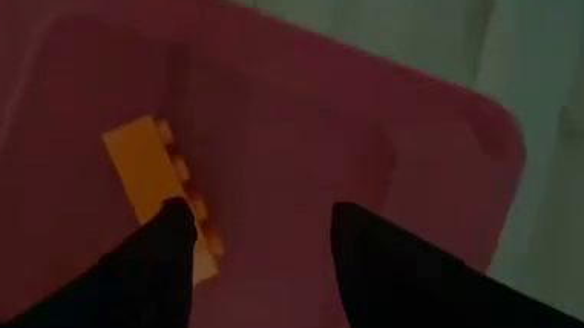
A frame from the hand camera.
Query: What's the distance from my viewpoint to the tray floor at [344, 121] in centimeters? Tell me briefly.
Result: 22.8 centimetres, roughly.
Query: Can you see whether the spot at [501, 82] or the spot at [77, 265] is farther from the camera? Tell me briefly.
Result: The spot at [501, 82] is further.
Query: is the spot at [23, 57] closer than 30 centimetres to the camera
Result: Yes.
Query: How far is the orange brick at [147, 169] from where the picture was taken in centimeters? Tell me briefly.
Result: Depth: 17.8 centimetres.
